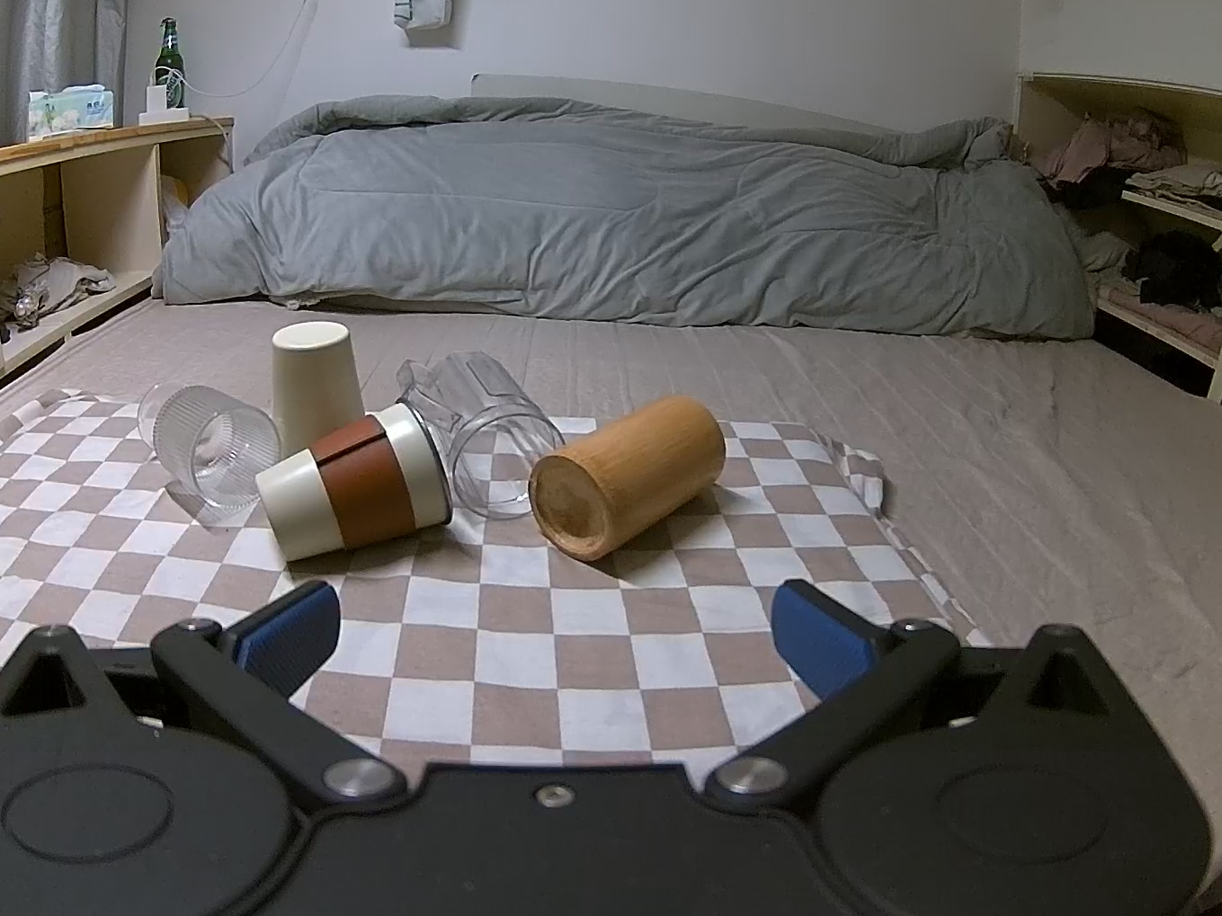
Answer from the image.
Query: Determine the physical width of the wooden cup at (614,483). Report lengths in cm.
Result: I'd estimate 6.3 cm.
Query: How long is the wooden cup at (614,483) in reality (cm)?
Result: 13.1 cm.
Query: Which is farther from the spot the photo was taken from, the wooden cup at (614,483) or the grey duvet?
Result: The farther one is the grey duvet.
